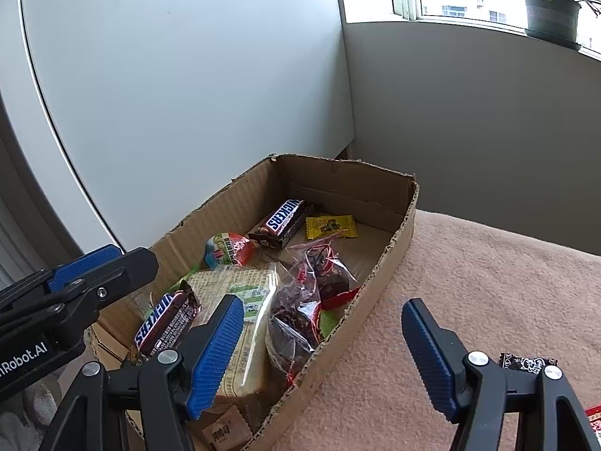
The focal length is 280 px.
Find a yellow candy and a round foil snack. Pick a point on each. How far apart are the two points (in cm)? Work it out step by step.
Yellow candy: at (331, 227), depth ≈ 26.2 cm
Round foil snack: at (227, 250), depth ≈ 25.0 cm
Offset across the image ≈ 9.8 cm
Depth offset = 26.2 − 25.0 = 1.2 cm
Distance = √(offset across the image² + depth offset²) = √(9.8² + 1.2²) = 9.9 cm
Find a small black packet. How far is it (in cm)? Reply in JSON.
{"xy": [527, 363], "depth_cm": 13.8}
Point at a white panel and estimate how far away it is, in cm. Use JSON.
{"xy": [181, 76], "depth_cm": 27.0}
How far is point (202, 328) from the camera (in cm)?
8.9
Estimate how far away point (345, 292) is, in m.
0.180
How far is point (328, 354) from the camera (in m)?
0.137
